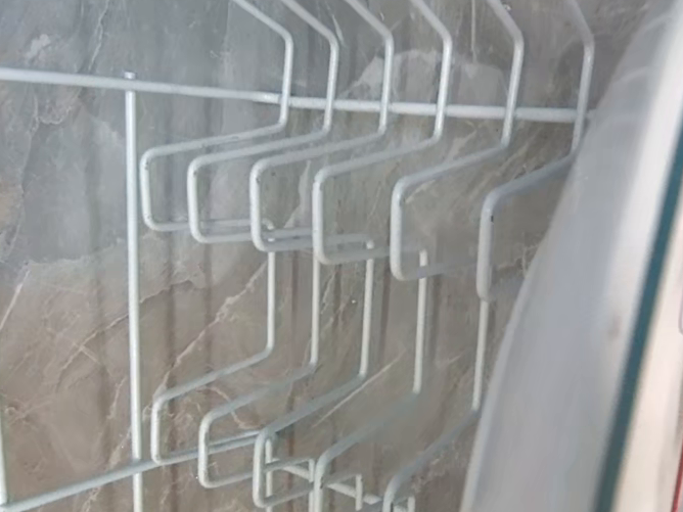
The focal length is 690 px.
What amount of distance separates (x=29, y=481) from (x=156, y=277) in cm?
20.2

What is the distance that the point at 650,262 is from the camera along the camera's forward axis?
5.8 cm

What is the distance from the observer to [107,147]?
15.67 inches

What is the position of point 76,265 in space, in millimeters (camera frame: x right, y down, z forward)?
(-147, 7, 429)

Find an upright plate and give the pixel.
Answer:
(572, 451)

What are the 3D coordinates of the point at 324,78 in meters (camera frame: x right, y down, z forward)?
(-0.004, -0.068, 0.299)

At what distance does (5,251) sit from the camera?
474 millimetres

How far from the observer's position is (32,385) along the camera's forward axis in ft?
1.559

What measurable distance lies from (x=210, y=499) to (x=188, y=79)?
202mm

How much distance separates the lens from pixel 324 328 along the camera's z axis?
31.4 cm

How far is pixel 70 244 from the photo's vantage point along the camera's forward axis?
1.410 feet

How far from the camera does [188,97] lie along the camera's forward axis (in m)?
0.353

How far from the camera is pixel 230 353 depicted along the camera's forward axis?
356 mm

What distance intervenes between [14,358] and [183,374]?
16.2 centimetres
